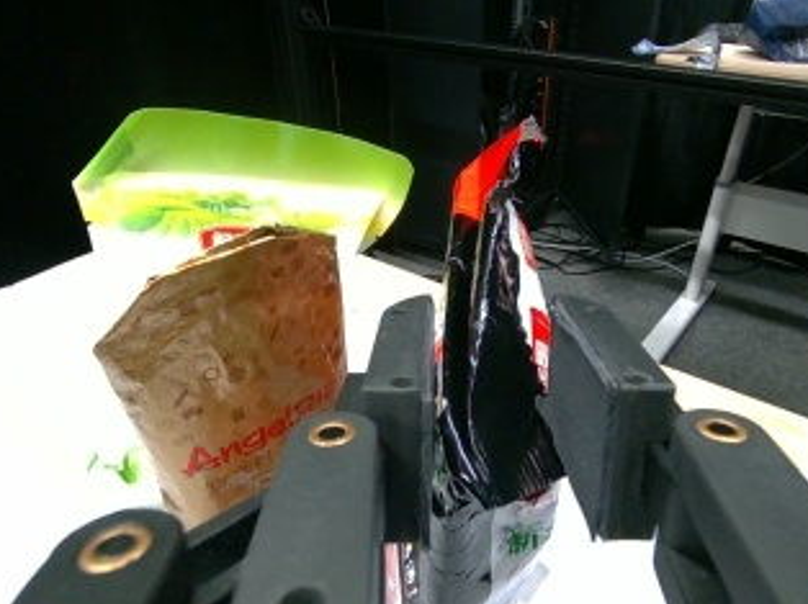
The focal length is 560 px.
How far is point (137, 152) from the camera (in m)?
0.25
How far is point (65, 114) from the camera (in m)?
1.08
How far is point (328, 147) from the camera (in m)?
0.27
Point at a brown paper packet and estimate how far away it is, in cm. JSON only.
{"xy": [220, 353], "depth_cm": 19.0}
